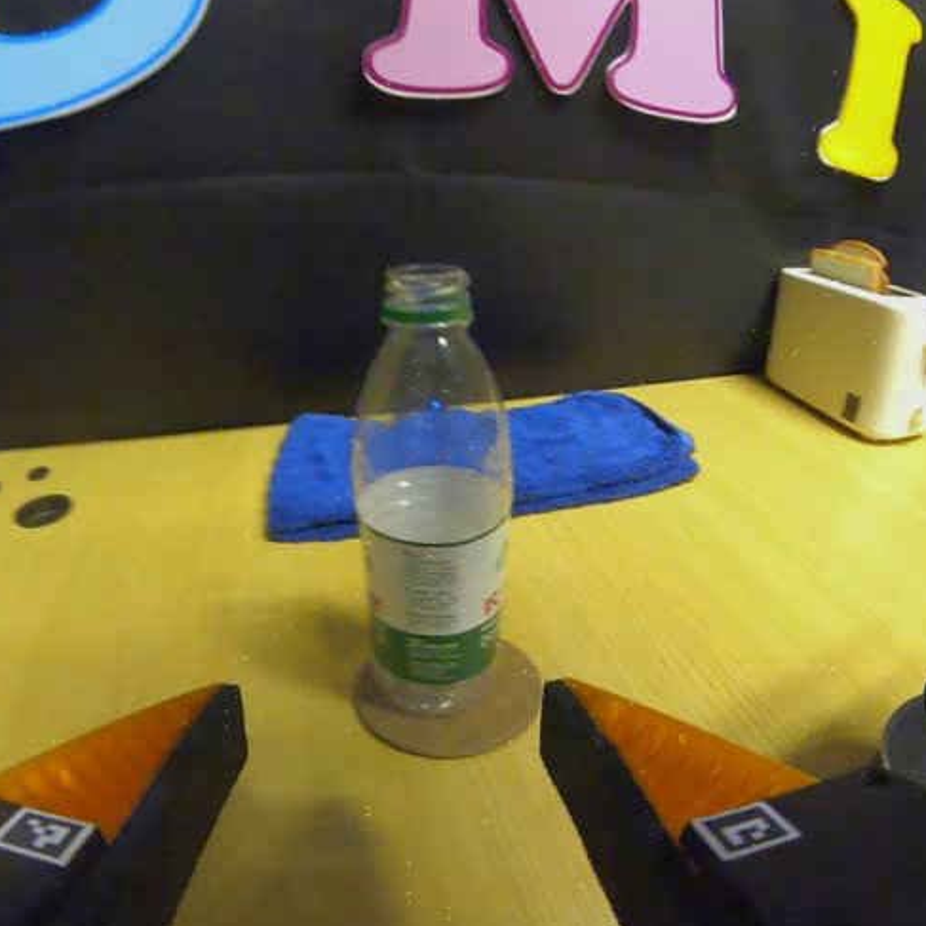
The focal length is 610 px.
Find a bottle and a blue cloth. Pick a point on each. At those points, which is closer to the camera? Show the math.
Bottle: at (428, 449), depth ≈ 20.8 cm
Blue cloth: at (598, 449), depth ≈ 47.1 cm
Comparison: 20.8 < 47.1
Closer to the camera: bottle
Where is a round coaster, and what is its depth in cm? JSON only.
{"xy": [455, 734], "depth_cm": 25.8}
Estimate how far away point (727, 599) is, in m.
0.32
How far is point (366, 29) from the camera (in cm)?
36.9
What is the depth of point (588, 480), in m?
0.44
